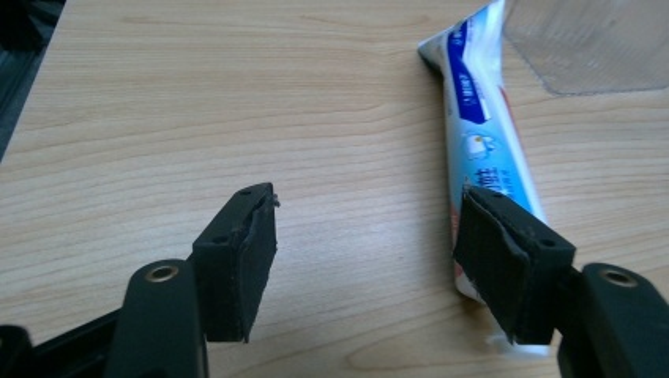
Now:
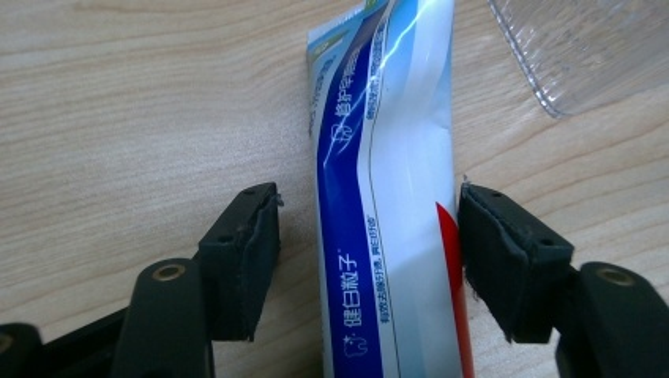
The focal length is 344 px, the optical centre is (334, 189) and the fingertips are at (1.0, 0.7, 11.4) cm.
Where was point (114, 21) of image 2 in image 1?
[319, 24]
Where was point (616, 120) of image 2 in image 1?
[590, 102]
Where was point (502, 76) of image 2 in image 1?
[522, 75]
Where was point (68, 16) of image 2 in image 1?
[298, 19]
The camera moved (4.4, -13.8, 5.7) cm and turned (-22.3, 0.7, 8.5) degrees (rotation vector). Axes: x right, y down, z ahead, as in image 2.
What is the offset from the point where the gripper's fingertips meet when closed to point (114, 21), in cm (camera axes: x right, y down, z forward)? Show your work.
Match in image 1: (319, 24)
Lens distortion: small
Corrected for the turn = (319, 24) rotated by (22.3, -0.7, -8.5) degrees = (264, -185)
Disparity in y = -185 - 21 = -206 px
Pixels from centre = -185 - 189 = -374 px
Depth = (focal length · move down - pixels from centre · move ahead) / disparity = (344 · (-13.8) - (-374) · 5.7) / (-206) = (-4747.2 - (-2131.8)) / (-206) = -2615.4 / (-206) = 12.7 cm
Right of the camera = (x - centre x) · depth / focal length = (114 - 334) · 12.7 / 344 = -8.1 cm
Down from the camera = (y - centre y) · depth / focal length = (21 - 189) · 12.7 / 344 = -6.2 cm
Offset = (right, down, depth) - fingertips = (-8.1, -6.2, 12.7) - (1.0, 0.7, 11.4) = (-9.1, -6.9, 1.3) cm
Between the fingers? no
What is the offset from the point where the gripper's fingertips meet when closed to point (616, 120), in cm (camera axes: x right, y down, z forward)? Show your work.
Match in image 1: (590, 102)
Lens distortion: small
Corrected for the turn = (590, 102) rotated by (22.3, -0.7, -8.5) degrees = (612, -113)
Disparity in y = -113 - 120 = -233 px
Pixels from centre = -113 - 189 = -302 px
Depth = (focal length · move down - pixels from centre · move ahead) / disparity = (344 · (-13.8) - (-302) · 5.7) / (-233) = (-4747.2 - (-1721.4)) / (-233) = -3025.8 / (-233) = 13.0 cm
Right of the camera = (x - centre x) · depth / focal length = (616 - 334) · 13.0 / 344 = 10.7 cm
Down from the camera = (y - centre y) · depth / focal length = (120 - 189) · 13.0 / 344 = -2.6 cm
Offset = (right, down, depth) - fingertips = (10.7, -2.6, 13.0) - (1.0, 0.7, 11.4) = (9.7, -3.3, 1.6) cm
Between the fingers? no
